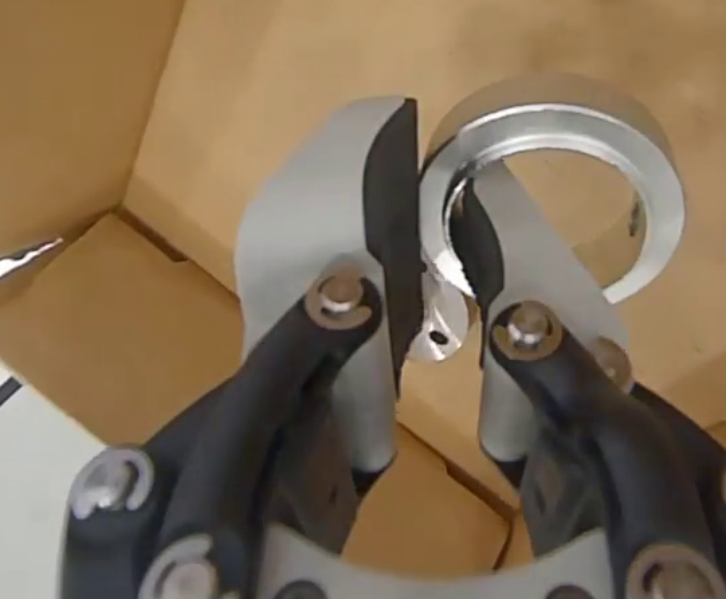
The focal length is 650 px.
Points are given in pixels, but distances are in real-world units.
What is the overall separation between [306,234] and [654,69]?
0.287 ft

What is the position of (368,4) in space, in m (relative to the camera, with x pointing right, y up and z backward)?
(0.001, 0.073, -0.151)

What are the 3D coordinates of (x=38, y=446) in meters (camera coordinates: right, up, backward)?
(-0.305, -0.135, -0.669)

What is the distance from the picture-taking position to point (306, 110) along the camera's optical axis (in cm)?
18.5

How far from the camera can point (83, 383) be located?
240mm

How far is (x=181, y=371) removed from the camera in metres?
0.25

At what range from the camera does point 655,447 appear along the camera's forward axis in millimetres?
73

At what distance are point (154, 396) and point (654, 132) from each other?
201 mm

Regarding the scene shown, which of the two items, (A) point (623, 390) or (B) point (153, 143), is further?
(B) point (153, 143)

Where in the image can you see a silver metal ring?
[566, 143]

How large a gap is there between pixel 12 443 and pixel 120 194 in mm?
498

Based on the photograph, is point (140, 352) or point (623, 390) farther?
point (140, 352)

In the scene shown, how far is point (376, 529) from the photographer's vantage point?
0.25m

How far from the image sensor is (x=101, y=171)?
231 mm

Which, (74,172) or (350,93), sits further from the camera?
(74,172)

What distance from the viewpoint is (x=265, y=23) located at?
0.561ft

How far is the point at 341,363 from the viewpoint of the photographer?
82 millimetres
